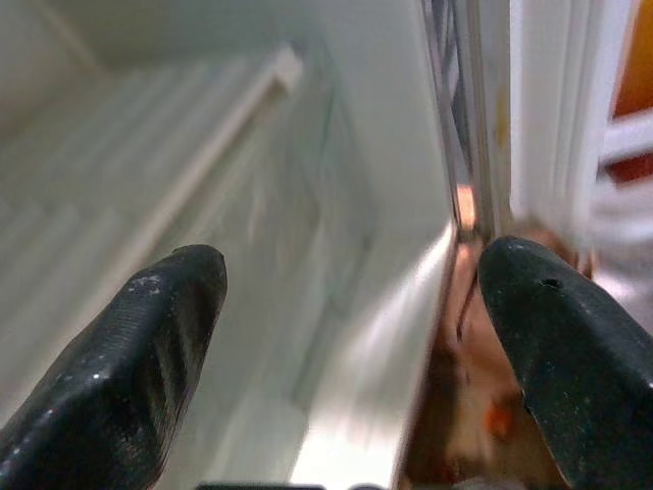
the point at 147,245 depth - 0.201 metres
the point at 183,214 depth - 0.216 metres
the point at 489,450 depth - 0.518 metres
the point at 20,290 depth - 0.204 metres
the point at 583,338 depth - 0.064 metres
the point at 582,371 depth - 0.065 metres
